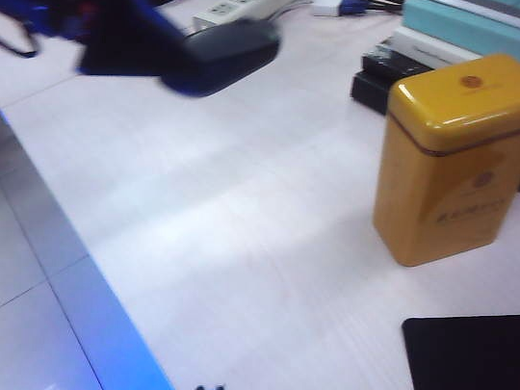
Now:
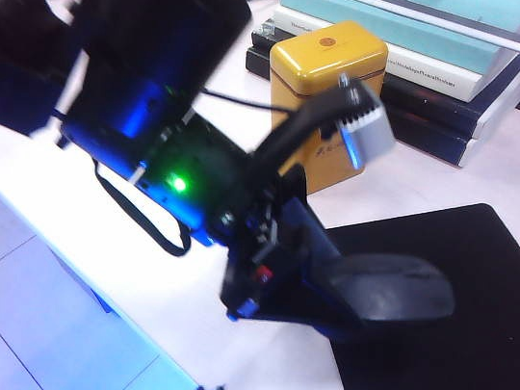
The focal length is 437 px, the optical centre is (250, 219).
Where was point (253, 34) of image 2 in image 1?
[364, 57]
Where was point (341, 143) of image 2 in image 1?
[473, 210]
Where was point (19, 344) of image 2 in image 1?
[92, 343]
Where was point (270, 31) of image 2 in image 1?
[385, 54]
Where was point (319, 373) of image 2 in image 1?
out of view
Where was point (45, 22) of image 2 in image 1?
moved
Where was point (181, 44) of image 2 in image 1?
moved
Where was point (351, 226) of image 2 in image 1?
[473, 318]
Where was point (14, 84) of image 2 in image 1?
moved
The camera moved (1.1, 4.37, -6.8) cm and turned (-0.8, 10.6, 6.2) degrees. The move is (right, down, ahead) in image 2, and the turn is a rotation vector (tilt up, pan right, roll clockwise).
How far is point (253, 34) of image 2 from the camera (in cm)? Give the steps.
In image 1: (364, 57)
Lens distortion: small
Without the rotation = (364, 57) rotated by (0.8, -10.6, -6.2) degrees = (263, 48)
Shift in y = 48 - 34 = 14 px
Pixels from centre = 48 - 219 = -171 px
Depth = (focal length × move down - pixels from centre × move ahead) / shift = (437 × 4.37 - (-171) × (-6.8)) / 14 = (1909.69 - 1162.8) / 14 = 746.89 / 14 = 53.3 cm
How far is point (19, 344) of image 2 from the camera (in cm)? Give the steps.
In image 1: (92, 343)
Lens distortion: small
Without the rotation = (92, 343) rotated by (0.8, -10.6, -6.2) degrees = (10, 369)
Shift in y = 369 - 344 = 25 px
Pixels from centre = 369 - 219 = 150 px
Depth = (focal length × move down - pixels from centre × move ahead) / shift = (437 × 4.37 - 150 × (-6.8)) / 25 = (1909.69 - (-1020)) / 25 = 2929.69 / 25 = 117.2 cm
